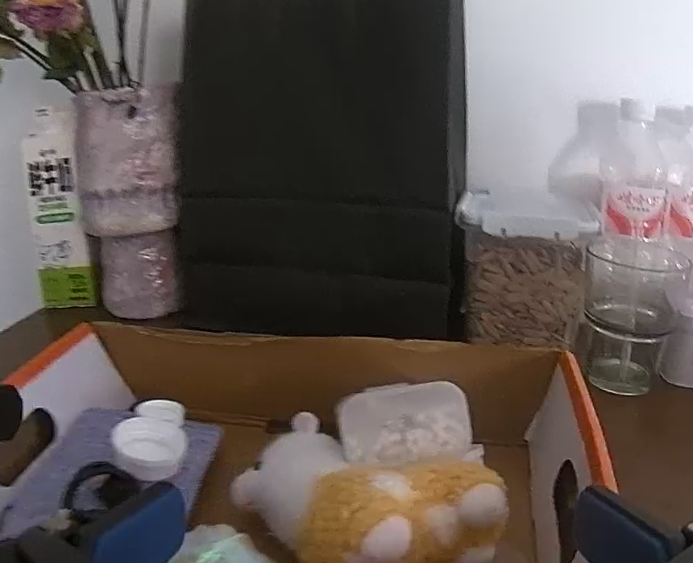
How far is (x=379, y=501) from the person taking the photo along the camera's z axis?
0.236 metres

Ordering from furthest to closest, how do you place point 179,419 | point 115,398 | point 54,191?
point 54,191, point 115,398, point 179,419

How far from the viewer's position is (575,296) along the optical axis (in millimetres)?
474

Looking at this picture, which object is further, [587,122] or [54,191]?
[54,191]

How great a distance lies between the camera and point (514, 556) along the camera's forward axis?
0.894 feet

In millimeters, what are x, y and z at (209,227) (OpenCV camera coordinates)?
(-129, -52, 556)

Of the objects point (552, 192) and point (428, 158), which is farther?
point (552, 192)

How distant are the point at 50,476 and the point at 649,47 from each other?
587 millimetres

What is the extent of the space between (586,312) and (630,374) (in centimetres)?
6.2

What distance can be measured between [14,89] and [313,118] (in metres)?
0.499

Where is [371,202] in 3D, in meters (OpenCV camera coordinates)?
(0.021, -0.066, 0.497)

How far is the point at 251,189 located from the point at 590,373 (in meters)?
0.332

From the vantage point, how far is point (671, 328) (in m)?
0.429

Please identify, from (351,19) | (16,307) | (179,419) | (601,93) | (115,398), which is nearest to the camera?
(179,419)

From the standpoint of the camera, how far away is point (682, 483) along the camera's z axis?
0.321m

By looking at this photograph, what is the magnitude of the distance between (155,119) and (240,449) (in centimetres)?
33.7

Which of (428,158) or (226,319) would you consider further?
(226,319)

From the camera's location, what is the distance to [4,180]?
2.492ft

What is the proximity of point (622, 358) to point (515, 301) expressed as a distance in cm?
10.3

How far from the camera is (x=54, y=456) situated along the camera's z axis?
30.5 cm

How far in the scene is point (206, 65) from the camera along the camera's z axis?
513 mm

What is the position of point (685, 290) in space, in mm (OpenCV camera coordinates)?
(296, 2, 467)

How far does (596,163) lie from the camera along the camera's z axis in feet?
1.729
